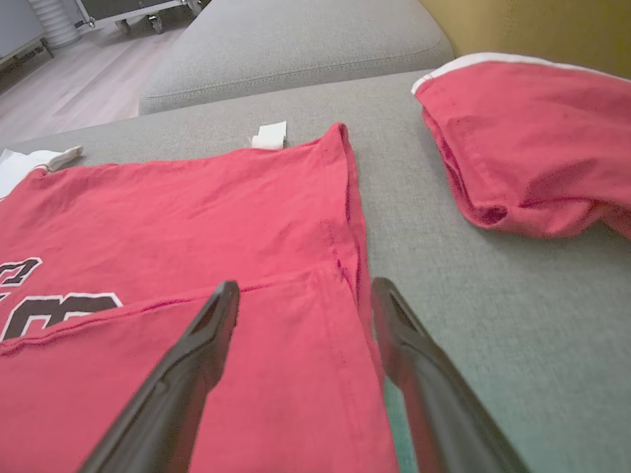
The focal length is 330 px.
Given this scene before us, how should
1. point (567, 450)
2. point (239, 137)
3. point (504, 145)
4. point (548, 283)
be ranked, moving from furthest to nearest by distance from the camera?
point (239, 137), point (504, 145), point (548, 283), point (567, 450)

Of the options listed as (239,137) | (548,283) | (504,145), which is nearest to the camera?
(548,283)

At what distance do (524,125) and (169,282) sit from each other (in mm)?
222

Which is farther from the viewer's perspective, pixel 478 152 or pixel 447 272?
pixel 478 152

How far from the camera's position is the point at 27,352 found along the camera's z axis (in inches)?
6.47

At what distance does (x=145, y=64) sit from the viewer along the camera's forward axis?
6.071ft

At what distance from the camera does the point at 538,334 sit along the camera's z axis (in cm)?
15.0

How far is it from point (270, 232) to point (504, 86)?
0.175m

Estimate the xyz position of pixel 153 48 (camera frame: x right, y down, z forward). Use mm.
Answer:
(-1006, -1173, 2060)

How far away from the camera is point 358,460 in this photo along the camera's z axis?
0.382 ft

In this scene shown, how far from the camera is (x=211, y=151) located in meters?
0.286

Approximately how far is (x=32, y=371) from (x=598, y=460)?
10.24 inches

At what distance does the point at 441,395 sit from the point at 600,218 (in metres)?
0.180

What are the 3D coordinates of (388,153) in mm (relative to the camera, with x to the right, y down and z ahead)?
(54, -62, 253)

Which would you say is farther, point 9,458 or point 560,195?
point 560,195

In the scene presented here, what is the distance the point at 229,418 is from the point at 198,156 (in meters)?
0.219

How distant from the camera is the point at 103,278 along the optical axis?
19.3 centimetres

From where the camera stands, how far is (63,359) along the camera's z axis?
159 mm

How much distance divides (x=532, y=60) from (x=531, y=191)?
4.95 inches

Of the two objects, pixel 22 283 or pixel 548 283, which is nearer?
pixel 548 283

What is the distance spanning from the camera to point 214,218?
21.9 centimetres

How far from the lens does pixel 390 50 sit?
1.698 ft

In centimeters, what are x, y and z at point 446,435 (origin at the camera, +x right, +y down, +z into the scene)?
(2.4, 3.7, 5.8)
